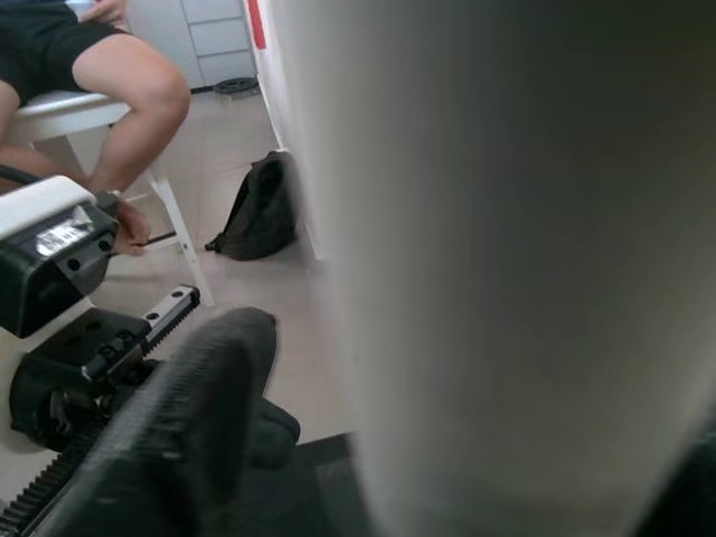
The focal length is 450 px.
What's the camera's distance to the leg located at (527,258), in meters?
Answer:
I'd estimate 0.052 m.
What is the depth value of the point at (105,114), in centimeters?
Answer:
It's roughly 91.9 cm from the lens.
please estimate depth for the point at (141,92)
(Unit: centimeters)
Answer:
It's about 90.3 cm away.
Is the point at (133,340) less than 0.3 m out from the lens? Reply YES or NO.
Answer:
YES
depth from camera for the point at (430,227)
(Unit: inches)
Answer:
It's roughly 2.0 in from the lens.
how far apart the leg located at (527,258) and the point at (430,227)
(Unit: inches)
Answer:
About 0.5 in apart.
